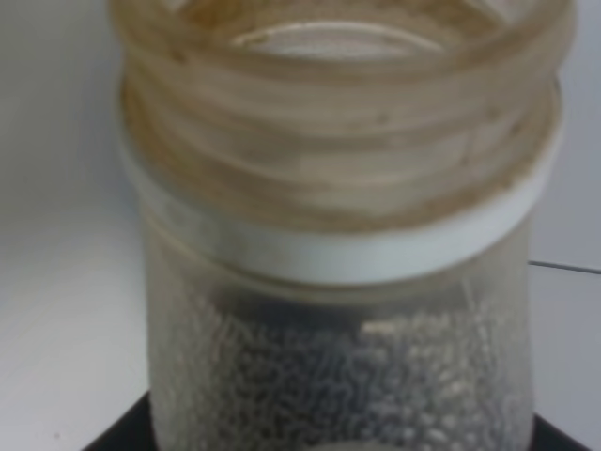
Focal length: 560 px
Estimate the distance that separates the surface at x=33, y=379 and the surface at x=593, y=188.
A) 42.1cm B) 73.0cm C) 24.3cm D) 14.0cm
C
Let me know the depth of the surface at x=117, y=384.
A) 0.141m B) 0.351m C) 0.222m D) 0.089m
C
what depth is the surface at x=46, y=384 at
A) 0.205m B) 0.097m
A
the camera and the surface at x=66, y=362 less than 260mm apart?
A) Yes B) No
A
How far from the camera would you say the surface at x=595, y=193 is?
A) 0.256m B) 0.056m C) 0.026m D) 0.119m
A
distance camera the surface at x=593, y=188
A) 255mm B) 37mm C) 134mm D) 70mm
A
